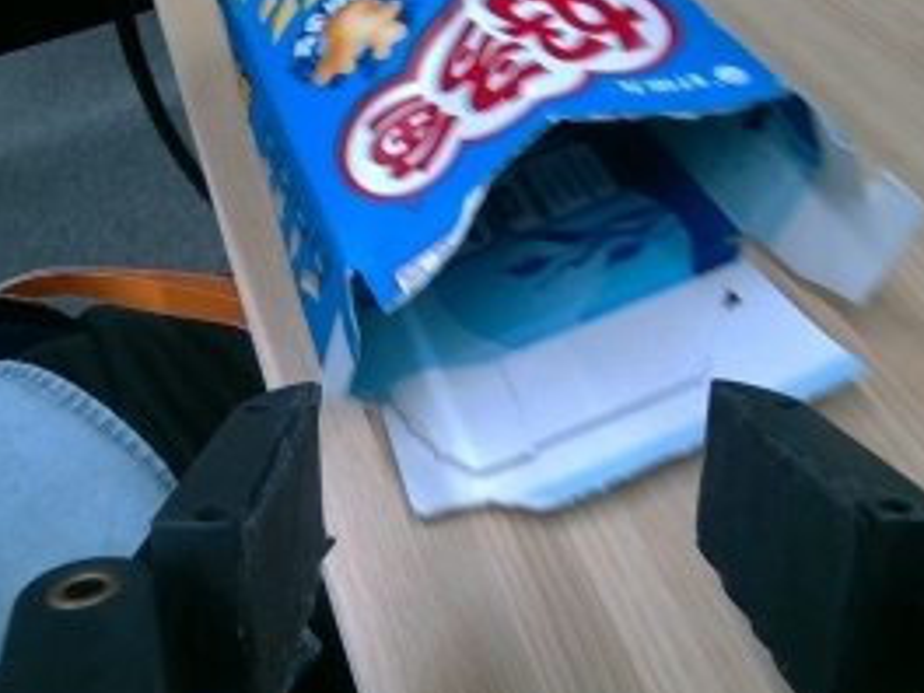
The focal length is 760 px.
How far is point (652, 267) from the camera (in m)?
0.166
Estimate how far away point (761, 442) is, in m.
0.084
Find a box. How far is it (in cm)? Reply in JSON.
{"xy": [439, 75], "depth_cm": 14.0}
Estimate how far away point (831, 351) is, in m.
0.144
